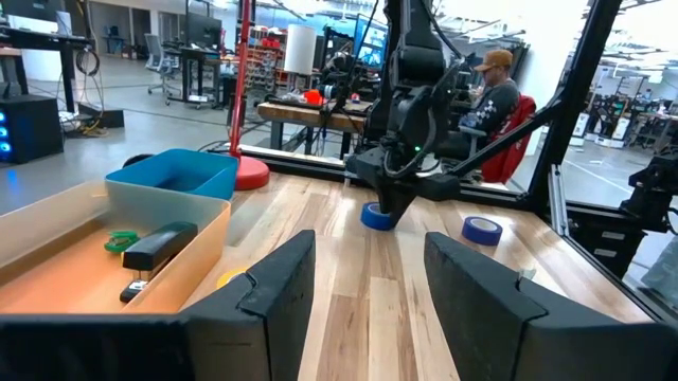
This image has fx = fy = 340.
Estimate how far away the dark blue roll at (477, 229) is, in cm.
53.7
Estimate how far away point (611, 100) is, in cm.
428.0
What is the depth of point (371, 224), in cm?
58.7
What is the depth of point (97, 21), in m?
4.84
